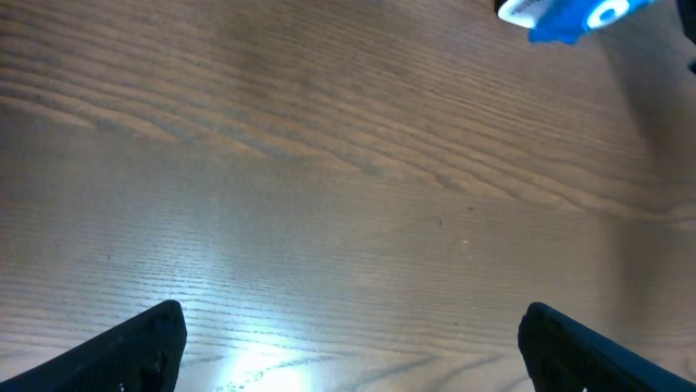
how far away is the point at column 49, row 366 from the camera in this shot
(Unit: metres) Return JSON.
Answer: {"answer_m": 0.060}
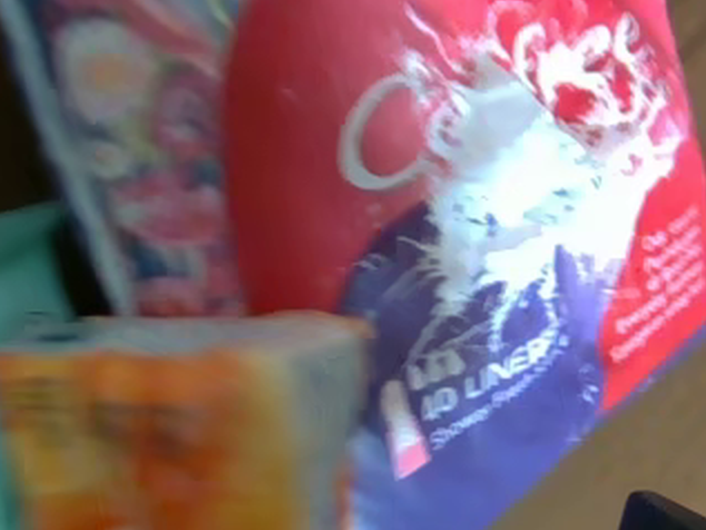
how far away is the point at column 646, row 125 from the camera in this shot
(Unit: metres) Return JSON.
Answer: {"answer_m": 0.153}
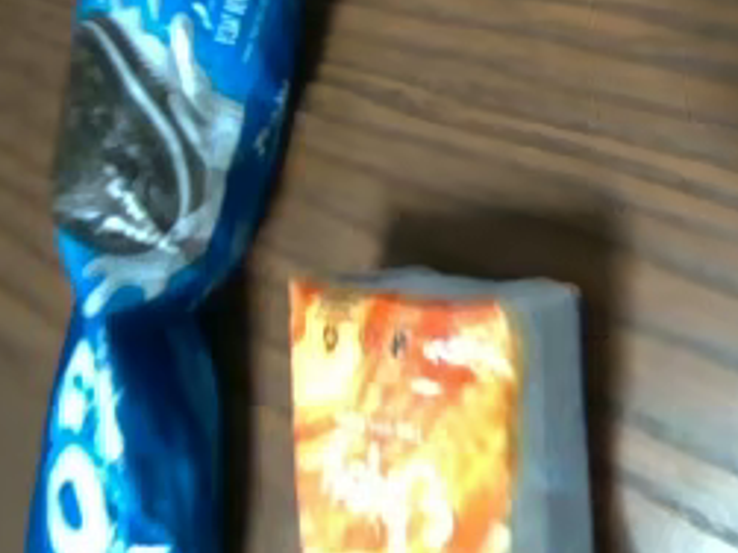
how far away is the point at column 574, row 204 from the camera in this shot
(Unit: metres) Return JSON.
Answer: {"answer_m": 0.167}
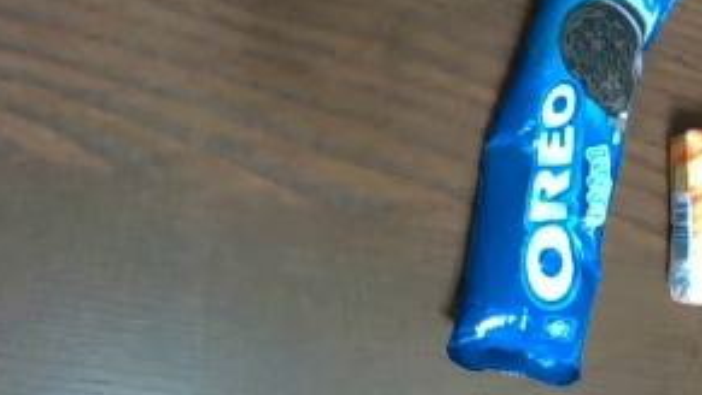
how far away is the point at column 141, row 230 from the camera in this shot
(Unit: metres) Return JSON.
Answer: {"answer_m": 0.317}
